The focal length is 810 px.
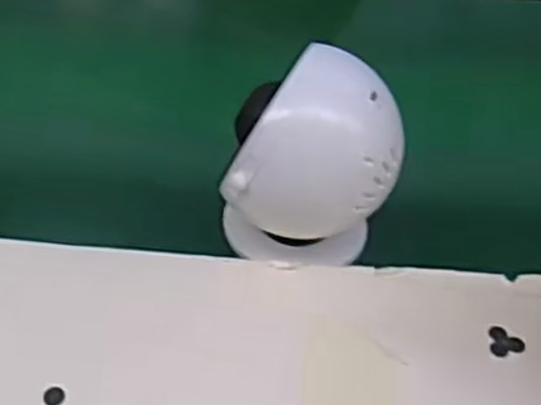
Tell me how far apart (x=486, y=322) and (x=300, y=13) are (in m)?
1.04

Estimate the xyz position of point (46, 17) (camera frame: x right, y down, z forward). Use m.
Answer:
(-0.381, -0.315, 1.313)

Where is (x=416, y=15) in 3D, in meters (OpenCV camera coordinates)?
(0.213, -0.278, 1.177)

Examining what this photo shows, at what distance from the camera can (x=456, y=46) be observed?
3.823ft

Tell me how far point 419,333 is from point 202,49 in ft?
3.47

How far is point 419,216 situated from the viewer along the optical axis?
1197mm

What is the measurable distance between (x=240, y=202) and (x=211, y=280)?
0.07 m

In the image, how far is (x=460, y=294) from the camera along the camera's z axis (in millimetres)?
466

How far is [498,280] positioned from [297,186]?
0.449ft

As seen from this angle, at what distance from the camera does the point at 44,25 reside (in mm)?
1317

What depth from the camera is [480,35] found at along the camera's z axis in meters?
1.15

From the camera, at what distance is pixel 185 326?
0.47 m

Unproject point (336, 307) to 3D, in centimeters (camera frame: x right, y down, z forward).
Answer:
(3.6, 5.6, 46.3)

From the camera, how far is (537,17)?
3.651 ft

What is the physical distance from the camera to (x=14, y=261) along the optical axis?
464 millimetres

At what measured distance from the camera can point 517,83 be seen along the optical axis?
1.14 metres

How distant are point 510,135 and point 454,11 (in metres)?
0.19

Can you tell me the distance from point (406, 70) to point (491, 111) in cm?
13.6
